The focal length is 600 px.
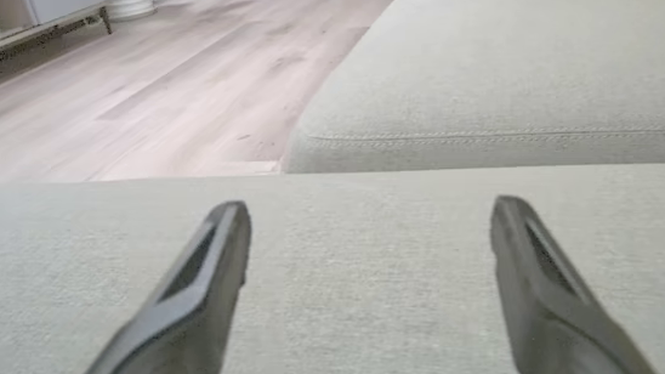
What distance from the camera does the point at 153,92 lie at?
1999mm

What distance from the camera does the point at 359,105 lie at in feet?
2.050

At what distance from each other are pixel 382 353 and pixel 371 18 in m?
2.363

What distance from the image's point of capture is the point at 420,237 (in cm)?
32.6

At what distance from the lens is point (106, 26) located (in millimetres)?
3040

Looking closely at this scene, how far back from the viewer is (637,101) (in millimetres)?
528

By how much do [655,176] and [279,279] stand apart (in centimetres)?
24.3

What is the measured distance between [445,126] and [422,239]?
268 mm

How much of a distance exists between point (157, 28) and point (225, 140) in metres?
1.717

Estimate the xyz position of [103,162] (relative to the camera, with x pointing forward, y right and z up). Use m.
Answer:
(1.529, -0.573, 0.063)

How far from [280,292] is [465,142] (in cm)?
31.3

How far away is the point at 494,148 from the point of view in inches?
21.60

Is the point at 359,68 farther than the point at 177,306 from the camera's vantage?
Yes

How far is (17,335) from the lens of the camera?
306 millimetres

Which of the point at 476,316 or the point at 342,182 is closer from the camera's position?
the point at 476,316

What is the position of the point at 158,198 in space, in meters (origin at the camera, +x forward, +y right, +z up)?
(0.447, -0.128, -0.008)

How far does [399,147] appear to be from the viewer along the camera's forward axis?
1.891 ft

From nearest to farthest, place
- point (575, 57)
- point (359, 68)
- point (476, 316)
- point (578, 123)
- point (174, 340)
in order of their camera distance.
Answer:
point (174, 340), point (476, 316), point (578, 123), point (575, 57), point (359, 68)

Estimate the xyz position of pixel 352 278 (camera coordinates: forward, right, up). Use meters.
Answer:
(0.300, 0.010, -0.046)

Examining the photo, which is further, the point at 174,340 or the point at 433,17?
the point at 433,17

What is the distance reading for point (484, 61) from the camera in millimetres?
639

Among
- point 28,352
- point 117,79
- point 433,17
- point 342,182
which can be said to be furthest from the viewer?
point 117,79

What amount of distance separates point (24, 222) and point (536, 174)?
36.0 cm
